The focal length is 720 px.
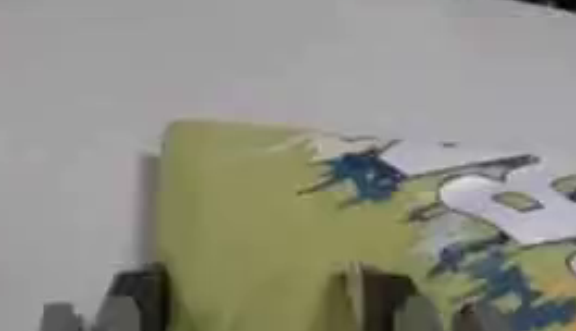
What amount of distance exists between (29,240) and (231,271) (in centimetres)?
6.7

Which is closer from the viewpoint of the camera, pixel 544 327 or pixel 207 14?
pixel 544 327

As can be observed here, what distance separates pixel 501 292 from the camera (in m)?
0.267

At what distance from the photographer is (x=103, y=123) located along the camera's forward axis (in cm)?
30.1

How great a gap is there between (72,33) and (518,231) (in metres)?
0.234

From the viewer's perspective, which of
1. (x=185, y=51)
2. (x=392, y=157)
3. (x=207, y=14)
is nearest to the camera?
(x=392, y=157)

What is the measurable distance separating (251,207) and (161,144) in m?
0.051

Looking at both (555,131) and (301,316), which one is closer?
(301,316)

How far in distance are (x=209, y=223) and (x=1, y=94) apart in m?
0.116

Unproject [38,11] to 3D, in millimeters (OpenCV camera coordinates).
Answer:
(-137, -83, 377)

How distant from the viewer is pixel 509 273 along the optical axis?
276 mm

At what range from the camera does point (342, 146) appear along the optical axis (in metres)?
0.323

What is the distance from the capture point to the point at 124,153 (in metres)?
0.287

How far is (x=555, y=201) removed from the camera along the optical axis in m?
0.323

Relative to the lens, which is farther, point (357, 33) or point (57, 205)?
point (357, 33)

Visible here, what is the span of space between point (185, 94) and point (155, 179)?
7.4cm

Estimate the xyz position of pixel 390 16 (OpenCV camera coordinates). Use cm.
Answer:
(7.0, -10.4, 50.4)

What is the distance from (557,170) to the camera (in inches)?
13.66

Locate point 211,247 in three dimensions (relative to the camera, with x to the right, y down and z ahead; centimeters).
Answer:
(-2.6, 2.8, 24.6)

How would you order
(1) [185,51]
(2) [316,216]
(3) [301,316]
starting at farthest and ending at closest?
(1) [185,51] → (2) [316,216] → (3) [301,316]

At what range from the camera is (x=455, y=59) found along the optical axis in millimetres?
463

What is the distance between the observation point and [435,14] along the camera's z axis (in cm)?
53.2

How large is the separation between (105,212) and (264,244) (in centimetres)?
5.7
